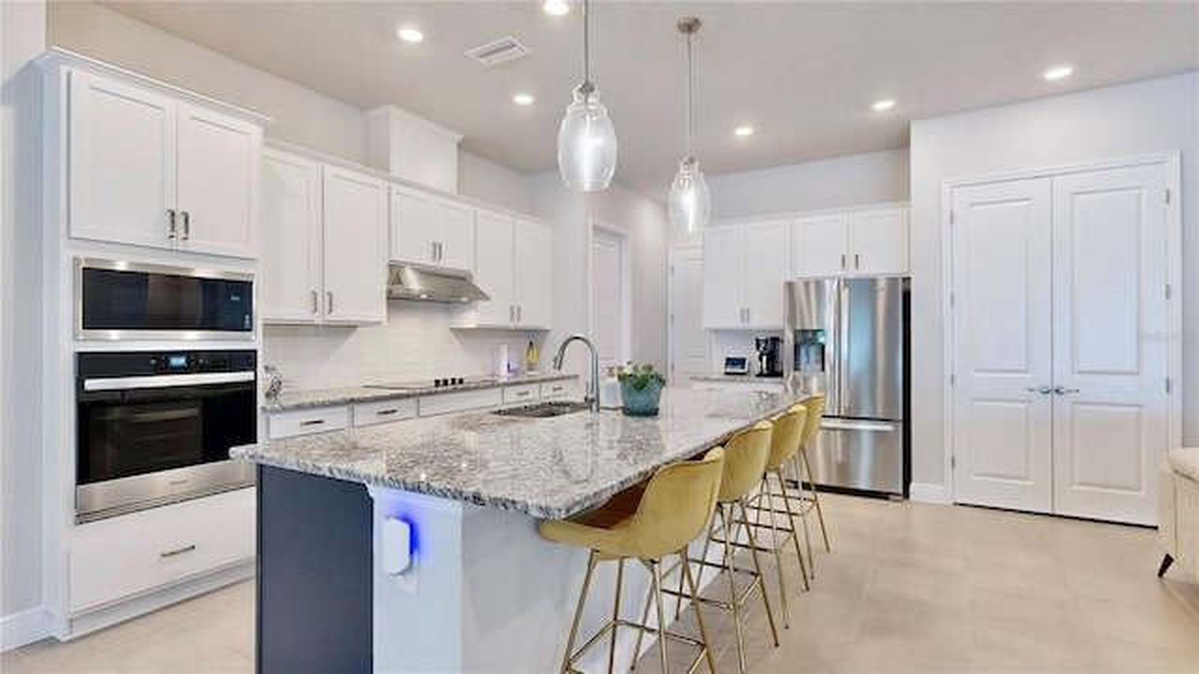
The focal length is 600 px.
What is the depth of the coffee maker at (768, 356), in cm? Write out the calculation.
Endpoints: (770, 335), (770, 377)
True span: about 37.7 cm
Apparent span = 377 - 335 = 42 px
Distance from the camera = focal length * true span / apparent span = 600 * 37.7 / 42 = 538.6 cm
